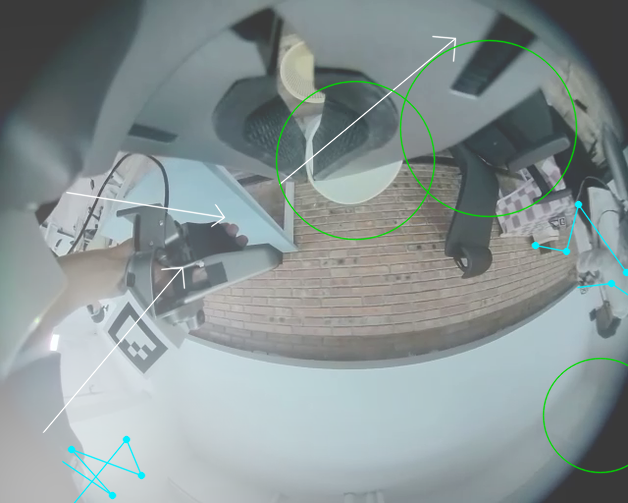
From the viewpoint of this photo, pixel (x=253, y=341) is thirty-five inches away.
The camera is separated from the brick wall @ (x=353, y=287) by thirty-three inches.
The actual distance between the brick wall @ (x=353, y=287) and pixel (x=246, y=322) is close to thirty inches.
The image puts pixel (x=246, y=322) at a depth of thirty-seven inches.
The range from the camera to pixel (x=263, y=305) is thirty-seven inches.
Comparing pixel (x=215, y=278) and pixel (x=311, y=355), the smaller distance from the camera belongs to pixel (x=215, y=278).
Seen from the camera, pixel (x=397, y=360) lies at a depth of twenty-five inches.
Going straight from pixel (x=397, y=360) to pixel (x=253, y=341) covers thirty-five inches.
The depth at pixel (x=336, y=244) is thirty-seven inches.
